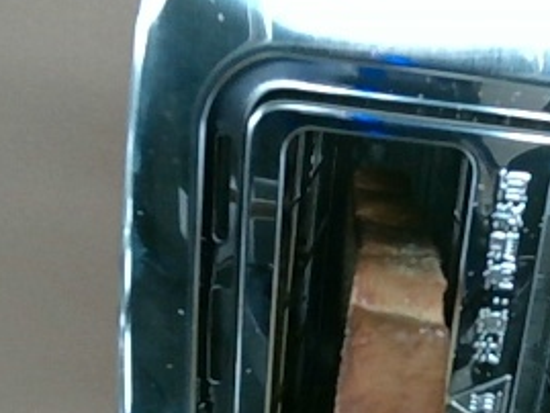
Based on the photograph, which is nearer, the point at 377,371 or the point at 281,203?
the point at 377,371

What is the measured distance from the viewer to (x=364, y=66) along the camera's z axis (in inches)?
5.79

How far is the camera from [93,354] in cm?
37.1

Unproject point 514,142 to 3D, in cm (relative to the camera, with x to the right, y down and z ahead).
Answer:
(4.5, -1.2, 14.7)

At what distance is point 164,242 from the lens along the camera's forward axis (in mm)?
161

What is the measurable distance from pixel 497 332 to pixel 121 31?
23.0 centimetres

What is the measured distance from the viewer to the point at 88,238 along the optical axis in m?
0.360

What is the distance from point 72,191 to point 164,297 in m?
0.203

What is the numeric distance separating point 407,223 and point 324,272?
0.028 meters

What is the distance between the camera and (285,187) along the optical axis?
0.514 feet

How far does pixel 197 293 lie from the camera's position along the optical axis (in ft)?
0.531

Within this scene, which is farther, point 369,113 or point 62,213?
point 62,213

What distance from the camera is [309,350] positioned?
0.182 metres

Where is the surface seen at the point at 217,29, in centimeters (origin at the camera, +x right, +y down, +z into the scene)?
(-0.9, -3.1, 15.0)

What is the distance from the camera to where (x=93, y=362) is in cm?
37.2

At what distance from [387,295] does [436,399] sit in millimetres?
27

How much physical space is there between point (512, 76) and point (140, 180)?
7.3 centimetres

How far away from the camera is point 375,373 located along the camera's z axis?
0.131m

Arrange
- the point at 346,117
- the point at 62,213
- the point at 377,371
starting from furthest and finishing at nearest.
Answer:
the point at 62,213, the point at 346,117, the point at 377,371

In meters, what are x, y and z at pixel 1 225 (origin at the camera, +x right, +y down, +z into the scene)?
(-0.114, 0.010, 0.364)

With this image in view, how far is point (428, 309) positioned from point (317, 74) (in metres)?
0.047

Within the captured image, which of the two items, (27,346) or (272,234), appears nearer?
(272,234)

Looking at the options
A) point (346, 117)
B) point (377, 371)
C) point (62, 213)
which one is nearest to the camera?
point (377, 371)
